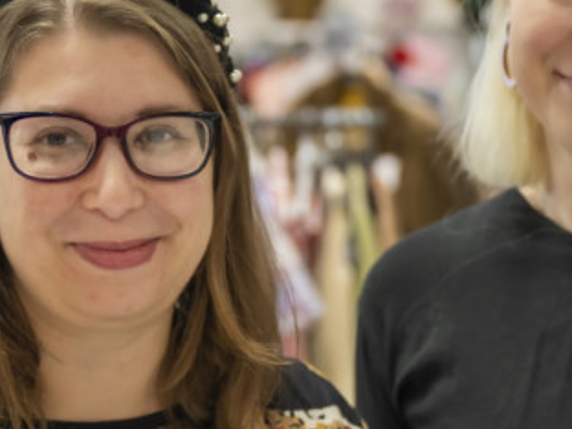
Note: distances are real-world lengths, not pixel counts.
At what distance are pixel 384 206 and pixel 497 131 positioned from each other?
280 cm

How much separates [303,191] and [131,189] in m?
3.25

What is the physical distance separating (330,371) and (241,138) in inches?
118

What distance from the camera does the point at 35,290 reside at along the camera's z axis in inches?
57.4

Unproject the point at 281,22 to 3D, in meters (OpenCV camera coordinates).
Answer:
(-0.04, -1.56, 11.64)

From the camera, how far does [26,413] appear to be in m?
1.47

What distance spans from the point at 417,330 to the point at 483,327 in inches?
3.8

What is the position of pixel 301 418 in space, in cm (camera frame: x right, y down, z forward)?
(2, 24, 165)

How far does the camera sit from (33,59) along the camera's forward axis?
57.2 inches

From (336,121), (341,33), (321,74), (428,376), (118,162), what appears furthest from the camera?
(341,33)

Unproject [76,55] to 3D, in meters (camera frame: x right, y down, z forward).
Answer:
(-0.21, -0.16, 1.45)

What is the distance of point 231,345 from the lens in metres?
1.62

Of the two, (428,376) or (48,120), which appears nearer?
(48,120)

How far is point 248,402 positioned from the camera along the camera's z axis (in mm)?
1596

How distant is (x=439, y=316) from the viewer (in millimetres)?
1782

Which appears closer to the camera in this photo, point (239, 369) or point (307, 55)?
point (239, 369)

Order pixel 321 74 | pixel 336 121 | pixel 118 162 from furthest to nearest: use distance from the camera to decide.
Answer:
pixel 321 74, pixel 336 121, pixel 118 162

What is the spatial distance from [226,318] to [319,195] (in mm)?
3079

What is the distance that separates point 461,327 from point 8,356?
57 centimetres

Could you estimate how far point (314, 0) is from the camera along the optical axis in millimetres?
11925

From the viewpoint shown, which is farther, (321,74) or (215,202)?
(321,74)

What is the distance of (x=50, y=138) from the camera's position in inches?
56.6

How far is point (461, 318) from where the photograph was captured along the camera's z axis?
1762 mm
